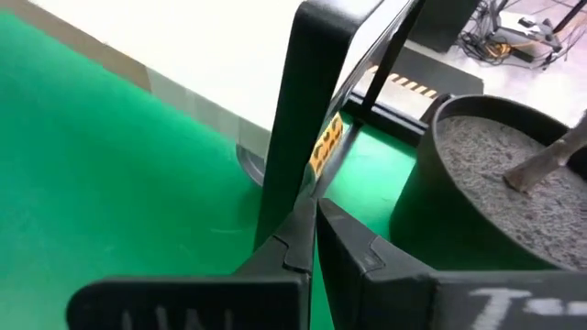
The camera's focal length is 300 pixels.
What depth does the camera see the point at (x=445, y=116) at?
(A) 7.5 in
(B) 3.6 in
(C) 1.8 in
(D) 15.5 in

A

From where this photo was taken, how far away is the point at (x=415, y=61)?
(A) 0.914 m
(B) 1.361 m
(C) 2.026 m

C

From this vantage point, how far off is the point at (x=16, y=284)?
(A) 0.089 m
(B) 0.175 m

B

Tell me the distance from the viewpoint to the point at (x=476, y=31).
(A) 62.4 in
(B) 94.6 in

B

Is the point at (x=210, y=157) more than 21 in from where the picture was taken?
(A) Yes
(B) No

B

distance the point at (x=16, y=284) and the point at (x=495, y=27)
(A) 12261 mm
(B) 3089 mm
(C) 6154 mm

B

